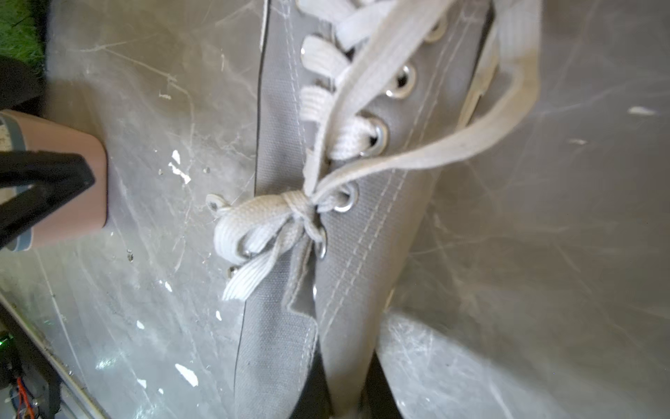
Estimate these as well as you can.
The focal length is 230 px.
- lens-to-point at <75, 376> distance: 27.2 centimeters
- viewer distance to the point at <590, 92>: 8.3 centimeters
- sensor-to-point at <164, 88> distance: 16.3 centimeters
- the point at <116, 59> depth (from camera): 17.8 centimeters
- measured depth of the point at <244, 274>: 9.1 centimeters
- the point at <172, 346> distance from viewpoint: 19.5 centimeters
